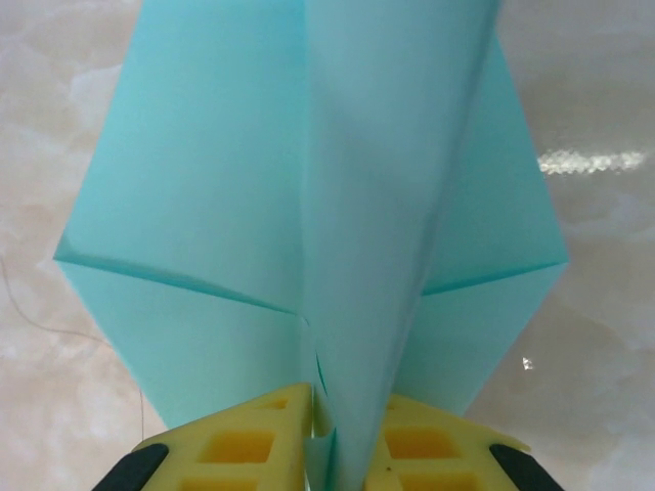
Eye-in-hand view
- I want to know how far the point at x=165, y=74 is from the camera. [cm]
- 8.5 cm
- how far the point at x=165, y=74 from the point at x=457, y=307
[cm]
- 8.0 cm
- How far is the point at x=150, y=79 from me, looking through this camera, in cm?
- 8.6 cm
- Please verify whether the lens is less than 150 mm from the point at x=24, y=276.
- yes
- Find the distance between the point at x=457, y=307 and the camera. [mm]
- 87 mm
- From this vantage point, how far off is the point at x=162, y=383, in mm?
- 103 mm
